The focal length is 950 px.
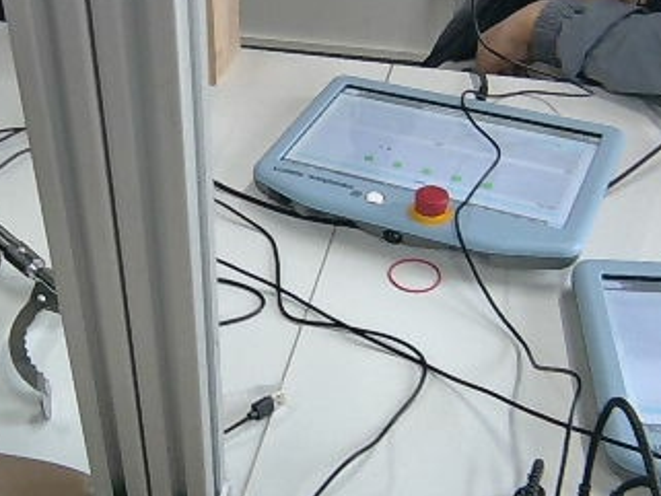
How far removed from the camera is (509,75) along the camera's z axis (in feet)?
3.792

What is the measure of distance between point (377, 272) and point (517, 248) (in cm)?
11.6

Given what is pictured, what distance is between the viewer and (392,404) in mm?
706

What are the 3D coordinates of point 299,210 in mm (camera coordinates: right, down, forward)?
(-29, -34, 882)

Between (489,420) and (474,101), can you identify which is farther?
(474,101)

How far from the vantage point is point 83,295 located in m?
0.385

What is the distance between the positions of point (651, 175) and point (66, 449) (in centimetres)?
60.4

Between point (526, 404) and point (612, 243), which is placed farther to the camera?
point (612, 243)

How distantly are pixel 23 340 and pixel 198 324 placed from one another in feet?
1.260

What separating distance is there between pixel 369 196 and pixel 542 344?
19.7cm

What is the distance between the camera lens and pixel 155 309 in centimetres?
38.2

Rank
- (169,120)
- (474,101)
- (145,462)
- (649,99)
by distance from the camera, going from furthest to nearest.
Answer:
1. (649,99)
2. (474,101)
3. (145,462)
4. (169,120)

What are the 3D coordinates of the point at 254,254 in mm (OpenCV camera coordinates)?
(-67, 5, 834)

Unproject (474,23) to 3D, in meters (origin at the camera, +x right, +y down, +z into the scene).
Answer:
(0.184, -0.289, 1.250)

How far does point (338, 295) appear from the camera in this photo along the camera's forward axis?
0.796 meters

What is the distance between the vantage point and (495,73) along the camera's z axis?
1.172 m

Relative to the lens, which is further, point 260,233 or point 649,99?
point 649,99

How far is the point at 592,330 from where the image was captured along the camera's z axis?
734 mm

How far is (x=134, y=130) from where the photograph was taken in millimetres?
327

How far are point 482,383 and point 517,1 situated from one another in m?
0.752

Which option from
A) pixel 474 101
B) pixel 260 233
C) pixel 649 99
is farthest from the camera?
pixel 649 99

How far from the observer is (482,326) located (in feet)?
2.536

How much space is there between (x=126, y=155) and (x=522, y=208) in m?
0.555
